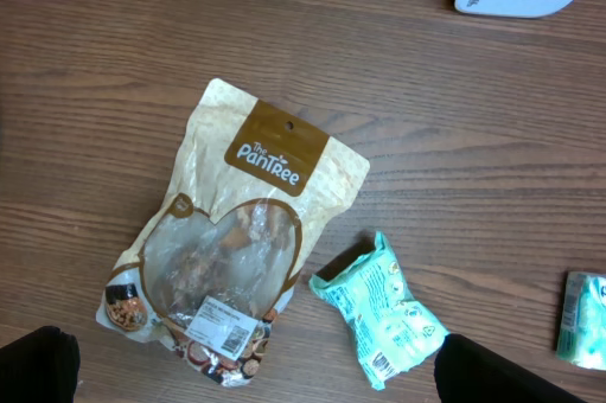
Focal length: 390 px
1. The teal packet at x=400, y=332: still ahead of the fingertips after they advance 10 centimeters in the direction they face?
yes
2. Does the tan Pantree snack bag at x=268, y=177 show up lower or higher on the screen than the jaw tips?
higher
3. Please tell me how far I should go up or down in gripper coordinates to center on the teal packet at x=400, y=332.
down: 15.1 centimeters
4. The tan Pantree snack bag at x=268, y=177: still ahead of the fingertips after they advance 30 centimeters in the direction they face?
no
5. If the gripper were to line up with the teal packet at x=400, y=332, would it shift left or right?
right
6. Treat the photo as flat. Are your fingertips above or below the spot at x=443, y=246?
below
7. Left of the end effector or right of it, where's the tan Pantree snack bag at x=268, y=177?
right
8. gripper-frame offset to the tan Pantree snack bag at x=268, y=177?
right: 1.3 centimeters, down: 3.6 centimeters and forward: 21.6 centimeters
